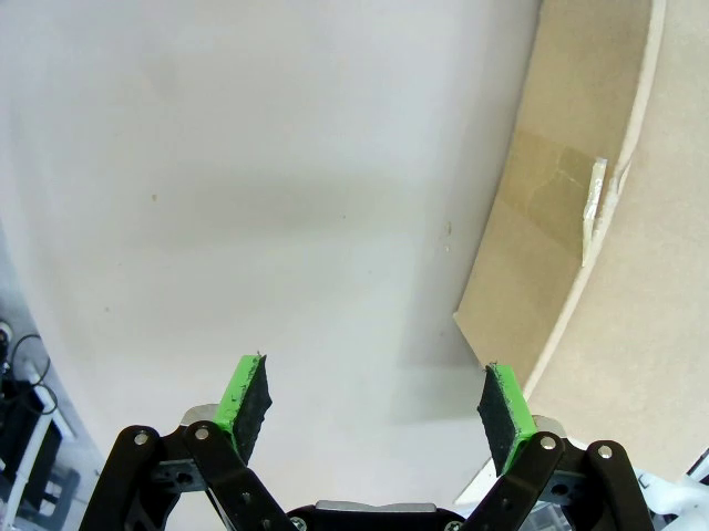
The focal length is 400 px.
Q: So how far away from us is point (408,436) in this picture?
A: 37.3 cm.
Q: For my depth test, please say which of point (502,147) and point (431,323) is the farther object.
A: Point (431,323).
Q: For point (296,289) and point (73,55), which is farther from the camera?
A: Point (296,289).
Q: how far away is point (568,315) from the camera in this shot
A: 18.1 cm.
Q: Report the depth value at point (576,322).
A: 18.1 cm.
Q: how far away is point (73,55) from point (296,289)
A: 21.2 cm.
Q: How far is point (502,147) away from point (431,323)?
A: 14.1 cm.
